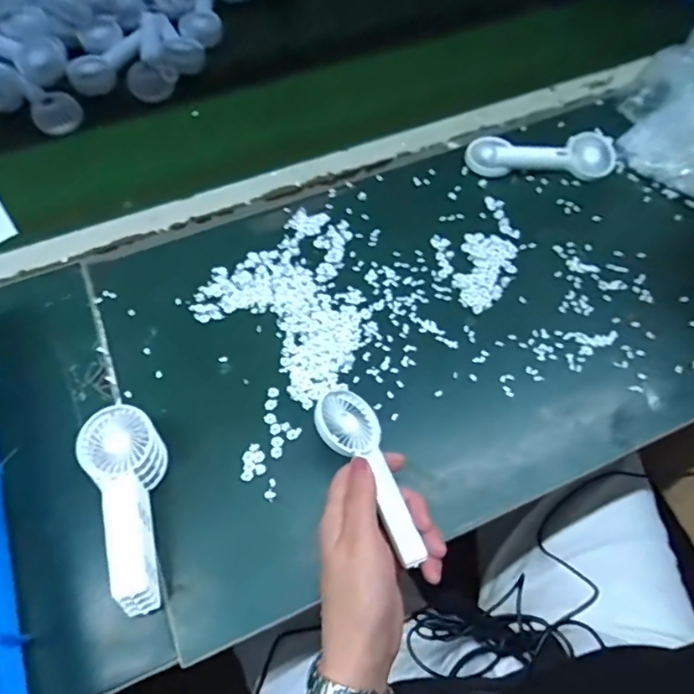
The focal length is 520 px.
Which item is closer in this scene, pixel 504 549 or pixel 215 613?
pixel 215 613

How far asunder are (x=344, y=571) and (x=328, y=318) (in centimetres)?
25.3

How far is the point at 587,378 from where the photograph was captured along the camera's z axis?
0.493m

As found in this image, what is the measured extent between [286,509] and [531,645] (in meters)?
0.232

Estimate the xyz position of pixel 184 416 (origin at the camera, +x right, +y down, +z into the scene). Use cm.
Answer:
(-14.6, 6.2, 47.1)

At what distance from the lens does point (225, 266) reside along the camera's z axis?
560 millimetres

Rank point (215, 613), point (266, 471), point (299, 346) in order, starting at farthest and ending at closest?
point (299, 346), point (266, 471), point (215, 613)

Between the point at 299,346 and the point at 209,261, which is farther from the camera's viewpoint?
the point at 209,261

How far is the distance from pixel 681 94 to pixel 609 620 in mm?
586

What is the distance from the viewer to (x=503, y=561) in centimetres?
59.1

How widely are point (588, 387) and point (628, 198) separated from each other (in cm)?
27.7

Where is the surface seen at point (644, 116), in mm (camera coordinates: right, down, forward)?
(359, -278, 633)

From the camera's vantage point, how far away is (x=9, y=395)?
475 mm

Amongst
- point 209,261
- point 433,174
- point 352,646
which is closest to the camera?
point 352,646

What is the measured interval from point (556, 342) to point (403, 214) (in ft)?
0.721

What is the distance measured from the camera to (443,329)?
51.7 cm

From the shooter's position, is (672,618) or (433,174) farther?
(433,174)

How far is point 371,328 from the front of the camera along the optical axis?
1.700 feet

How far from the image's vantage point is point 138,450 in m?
0.423

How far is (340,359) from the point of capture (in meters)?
0.498

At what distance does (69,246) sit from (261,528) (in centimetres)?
37.7

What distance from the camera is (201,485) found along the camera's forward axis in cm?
43.7

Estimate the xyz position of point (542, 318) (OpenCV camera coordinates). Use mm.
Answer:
(196, -29, 524)
